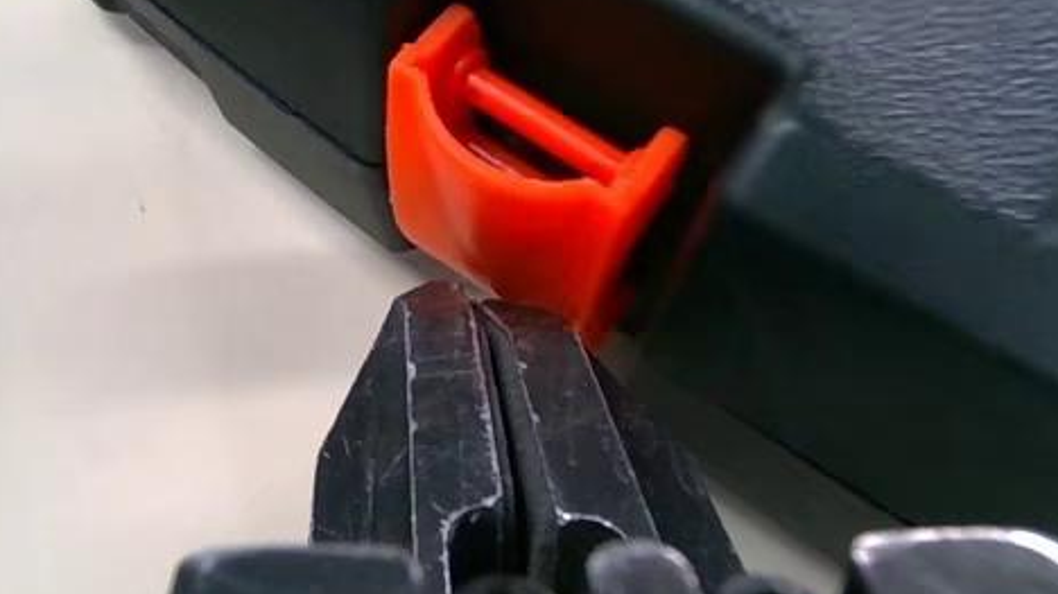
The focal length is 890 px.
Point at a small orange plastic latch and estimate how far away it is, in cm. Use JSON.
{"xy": [516, 195], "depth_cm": 8.1}
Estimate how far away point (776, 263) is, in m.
0.08
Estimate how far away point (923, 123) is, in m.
0.07
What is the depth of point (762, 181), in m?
0.07
